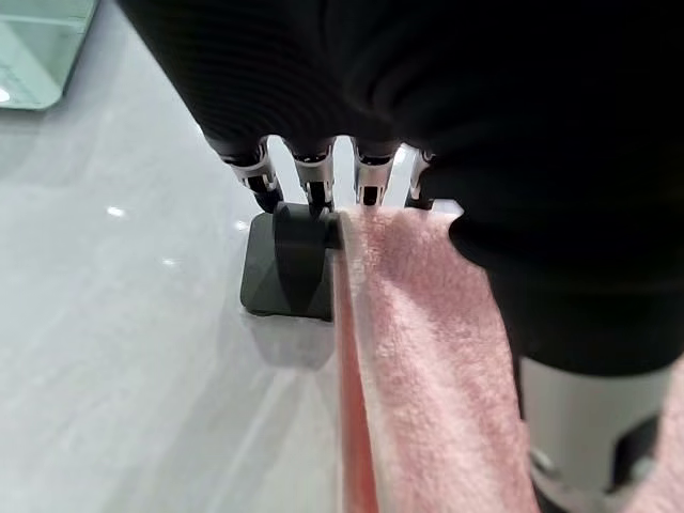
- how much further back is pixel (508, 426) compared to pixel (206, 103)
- 8.5 cm
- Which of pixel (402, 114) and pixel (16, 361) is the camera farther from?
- pixel (16, 361)
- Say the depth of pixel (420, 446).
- 15.3 cm
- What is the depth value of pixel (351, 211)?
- 16.5 cm
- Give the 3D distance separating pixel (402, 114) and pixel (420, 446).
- 14.4 cm
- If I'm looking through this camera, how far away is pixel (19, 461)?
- 16.1 cm
